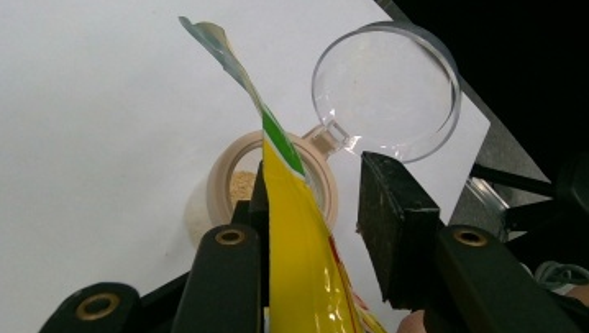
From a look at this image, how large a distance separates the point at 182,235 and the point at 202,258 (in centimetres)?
21.1

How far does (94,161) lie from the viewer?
25.3 cm

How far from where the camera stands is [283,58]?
13.91 inches

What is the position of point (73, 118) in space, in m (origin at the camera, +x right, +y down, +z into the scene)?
(-0.160, -0.034, 0.256)

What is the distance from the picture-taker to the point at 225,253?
0.069 metres

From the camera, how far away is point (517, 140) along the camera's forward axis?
1277mm

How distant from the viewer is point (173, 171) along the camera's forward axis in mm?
275

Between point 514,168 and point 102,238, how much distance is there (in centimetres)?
164.2

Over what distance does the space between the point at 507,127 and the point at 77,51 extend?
1.356 meters

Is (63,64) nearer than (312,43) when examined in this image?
Yes

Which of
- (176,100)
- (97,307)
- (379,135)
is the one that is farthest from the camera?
(176,100)

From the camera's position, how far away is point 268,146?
0.363 feet

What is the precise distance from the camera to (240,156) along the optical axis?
0.204 metres

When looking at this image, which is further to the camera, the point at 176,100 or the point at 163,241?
the point at 176,100

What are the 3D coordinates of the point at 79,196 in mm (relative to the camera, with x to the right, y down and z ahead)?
(-148, 20, 243)

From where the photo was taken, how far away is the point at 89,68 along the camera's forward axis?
27.1 cm

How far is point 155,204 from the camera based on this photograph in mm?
263

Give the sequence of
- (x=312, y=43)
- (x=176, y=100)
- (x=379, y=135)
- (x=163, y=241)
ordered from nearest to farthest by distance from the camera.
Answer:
(x=379, y=135) < (x=163, y=241) < (x=176, y=100) < (x=312, y=43)

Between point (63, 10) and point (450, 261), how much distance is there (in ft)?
1.063

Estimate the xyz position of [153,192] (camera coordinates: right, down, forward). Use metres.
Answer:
(-0.105, 0.020, 0.264)

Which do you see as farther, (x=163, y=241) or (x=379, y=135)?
(x=163, y=241)

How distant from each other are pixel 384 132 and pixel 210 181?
103 mm

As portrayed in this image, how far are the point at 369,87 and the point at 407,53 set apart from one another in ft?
0.098
